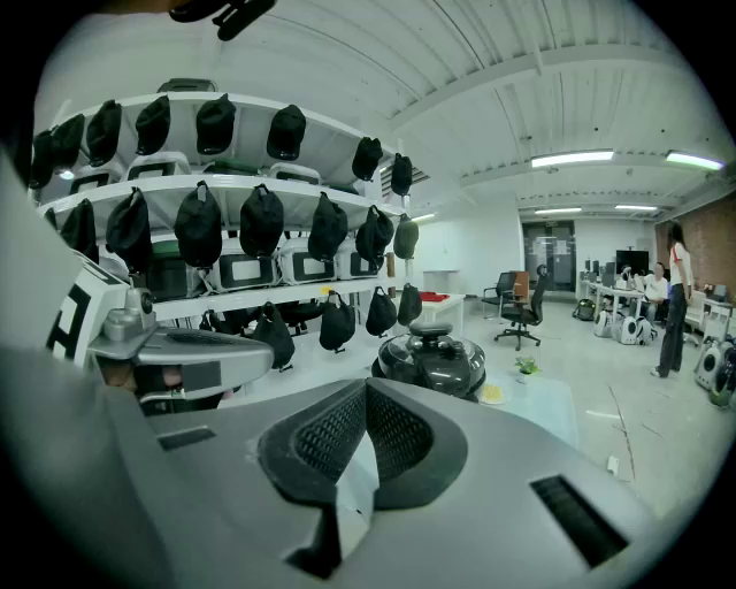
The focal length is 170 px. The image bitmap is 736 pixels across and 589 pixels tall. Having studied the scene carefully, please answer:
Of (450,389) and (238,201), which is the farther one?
(238,201)

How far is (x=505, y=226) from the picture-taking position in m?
3.286

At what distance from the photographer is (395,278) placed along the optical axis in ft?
3.213

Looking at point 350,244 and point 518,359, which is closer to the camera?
point 518,359

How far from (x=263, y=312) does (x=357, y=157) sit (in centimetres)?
85.7

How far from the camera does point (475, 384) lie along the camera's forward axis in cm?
28.0

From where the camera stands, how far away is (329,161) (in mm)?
1016

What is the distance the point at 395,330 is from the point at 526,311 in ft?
6.794

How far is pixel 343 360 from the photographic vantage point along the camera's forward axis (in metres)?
0.881

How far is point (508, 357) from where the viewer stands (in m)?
1.709

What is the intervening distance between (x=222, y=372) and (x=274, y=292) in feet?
1.799

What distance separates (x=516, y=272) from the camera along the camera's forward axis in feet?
9.377

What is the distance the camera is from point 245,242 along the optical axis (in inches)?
19.76

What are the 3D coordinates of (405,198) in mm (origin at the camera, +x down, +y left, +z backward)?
(-592, -258, -1006)

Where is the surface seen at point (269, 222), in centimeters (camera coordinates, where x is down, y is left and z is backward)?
(-21.7, 29.7, -48.4)

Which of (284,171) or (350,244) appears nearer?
(284,171)

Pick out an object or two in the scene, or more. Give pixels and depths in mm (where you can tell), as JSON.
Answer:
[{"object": "cooker", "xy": [432, 359], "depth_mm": 296}, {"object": "person", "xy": [673, 300]}]

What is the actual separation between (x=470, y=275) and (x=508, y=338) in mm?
2178
